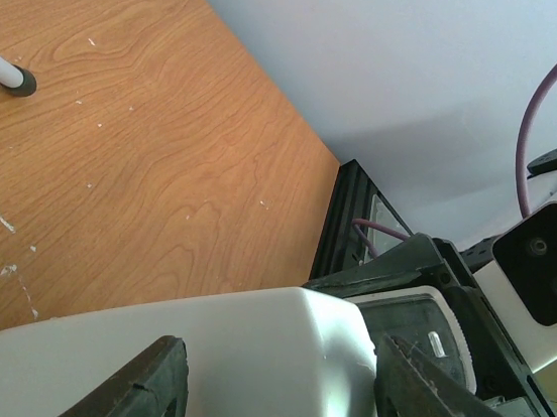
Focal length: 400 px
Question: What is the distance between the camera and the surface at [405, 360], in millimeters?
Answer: 76 mm from the camera.

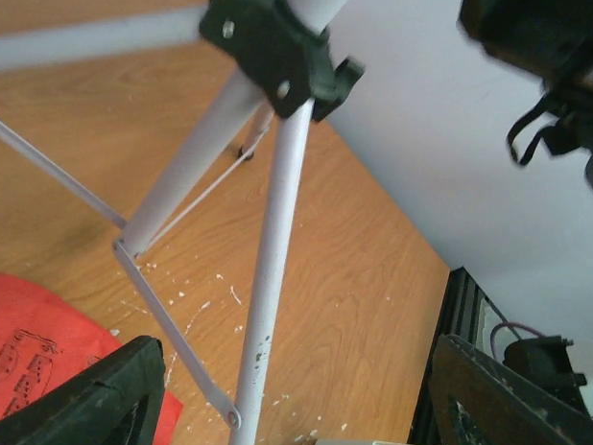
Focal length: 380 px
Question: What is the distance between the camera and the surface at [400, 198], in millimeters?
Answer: 743 mm from the camera.

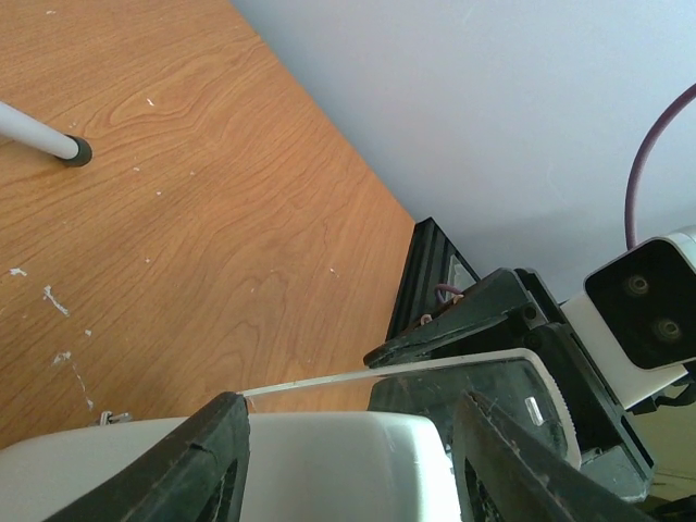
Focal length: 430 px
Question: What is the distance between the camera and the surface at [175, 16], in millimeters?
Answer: 428 mm from the camera.

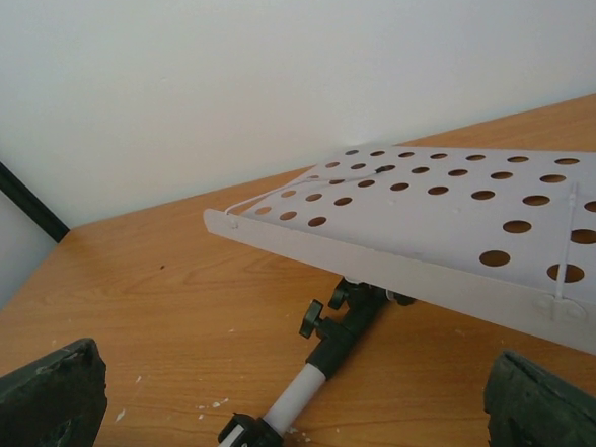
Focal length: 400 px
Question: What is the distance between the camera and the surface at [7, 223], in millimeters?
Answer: 790 mm from the camera.

